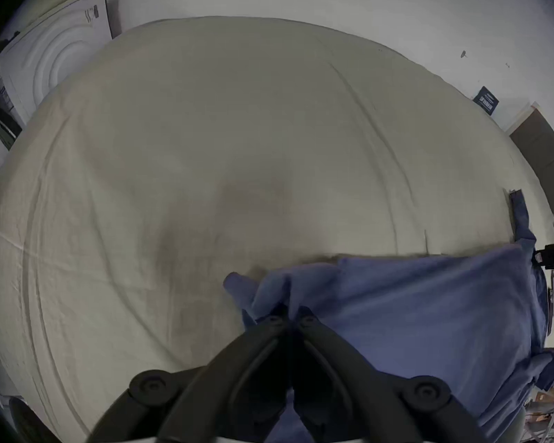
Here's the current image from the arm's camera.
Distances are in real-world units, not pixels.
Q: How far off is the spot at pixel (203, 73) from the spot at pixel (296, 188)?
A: Approx. 21.3 cm.
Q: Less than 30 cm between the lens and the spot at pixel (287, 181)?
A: Yes.
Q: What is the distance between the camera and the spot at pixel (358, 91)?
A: Approx. 22.0 cm.
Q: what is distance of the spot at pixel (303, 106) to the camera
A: Approx. 18.4 cm.
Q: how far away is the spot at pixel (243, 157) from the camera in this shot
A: Approx. 14.9 cm.
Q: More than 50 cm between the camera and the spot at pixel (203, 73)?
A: No.
